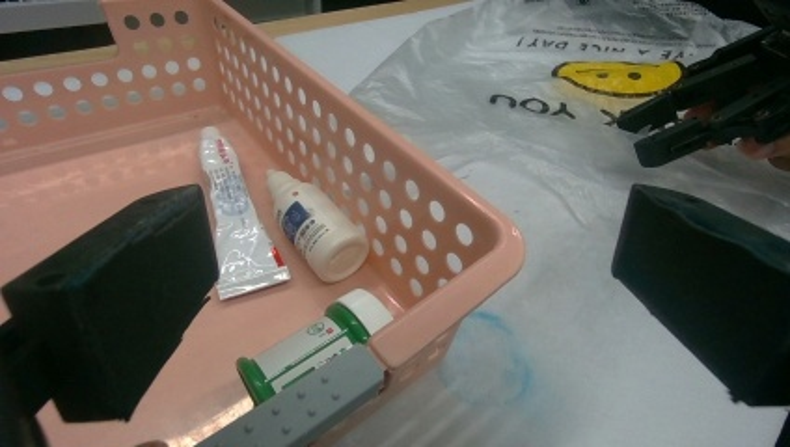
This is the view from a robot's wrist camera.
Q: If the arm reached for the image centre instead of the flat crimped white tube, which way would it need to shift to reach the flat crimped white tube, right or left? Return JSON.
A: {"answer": "left"}
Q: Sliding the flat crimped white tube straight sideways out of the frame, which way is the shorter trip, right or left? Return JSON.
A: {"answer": "left"}
